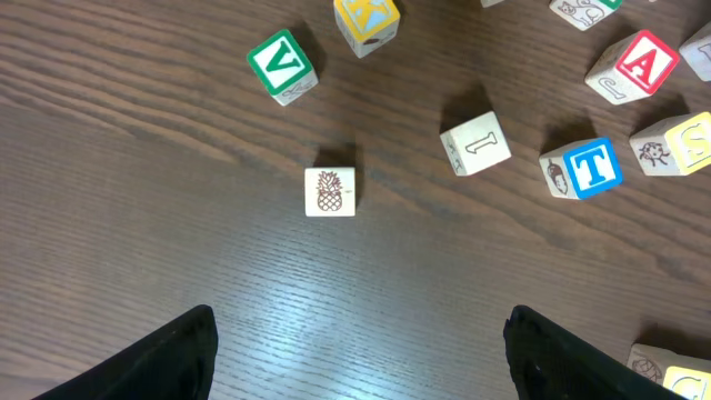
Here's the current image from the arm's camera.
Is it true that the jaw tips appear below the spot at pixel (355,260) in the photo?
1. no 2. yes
2
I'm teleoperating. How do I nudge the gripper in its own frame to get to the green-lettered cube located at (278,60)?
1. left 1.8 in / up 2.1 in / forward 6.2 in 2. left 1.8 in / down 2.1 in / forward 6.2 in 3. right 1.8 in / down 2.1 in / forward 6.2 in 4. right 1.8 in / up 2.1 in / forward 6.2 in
1
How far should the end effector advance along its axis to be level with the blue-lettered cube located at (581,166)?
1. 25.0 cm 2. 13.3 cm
2
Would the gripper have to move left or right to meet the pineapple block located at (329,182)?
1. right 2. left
2
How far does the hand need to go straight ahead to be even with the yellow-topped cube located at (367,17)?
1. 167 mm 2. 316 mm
1
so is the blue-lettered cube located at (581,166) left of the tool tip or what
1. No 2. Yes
1
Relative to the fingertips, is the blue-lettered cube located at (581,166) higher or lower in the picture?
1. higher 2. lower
1
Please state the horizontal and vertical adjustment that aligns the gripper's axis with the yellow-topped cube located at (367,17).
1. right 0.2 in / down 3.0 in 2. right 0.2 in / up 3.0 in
2
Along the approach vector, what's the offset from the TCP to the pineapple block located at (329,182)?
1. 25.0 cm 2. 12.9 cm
2
